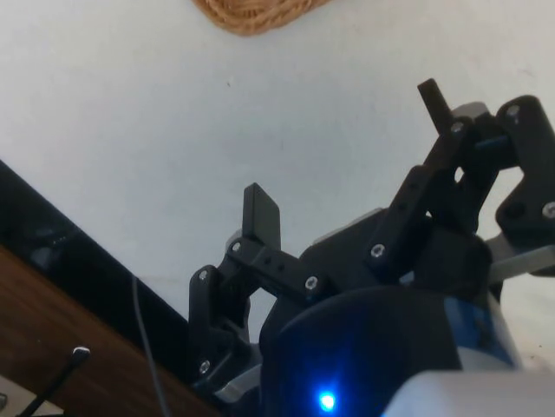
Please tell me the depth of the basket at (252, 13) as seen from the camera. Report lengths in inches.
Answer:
15
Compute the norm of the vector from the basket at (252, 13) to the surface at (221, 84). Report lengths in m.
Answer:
0.12
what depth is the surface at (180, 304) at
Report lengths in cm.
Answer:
80
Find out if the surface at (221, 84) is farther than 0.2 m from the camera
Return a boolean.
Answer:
True
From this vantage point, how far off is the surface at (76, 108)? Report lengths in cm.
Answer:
53
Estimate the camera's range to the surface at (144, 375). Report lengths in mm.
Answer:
1052
